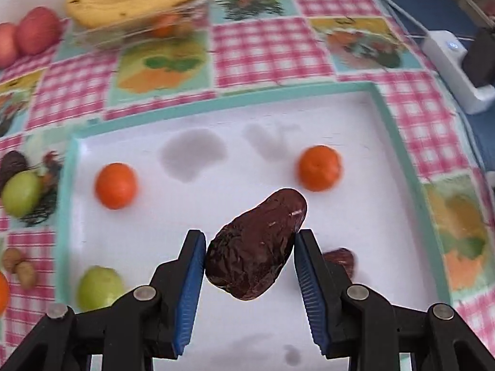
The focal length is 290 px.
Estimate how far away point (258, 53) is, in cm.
30.6
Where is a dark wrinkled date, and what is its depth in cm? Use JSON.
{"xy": [258, 246], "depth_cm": 10.9}
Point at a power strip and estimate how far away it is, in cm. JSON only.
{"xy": [454, 63], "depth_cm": 27.0}
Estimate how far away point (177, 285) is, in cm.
8.3
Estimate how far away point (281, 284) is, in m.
0.20
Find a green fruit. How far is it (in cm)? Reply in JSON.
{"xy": [100, 286], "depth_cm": 17.5}
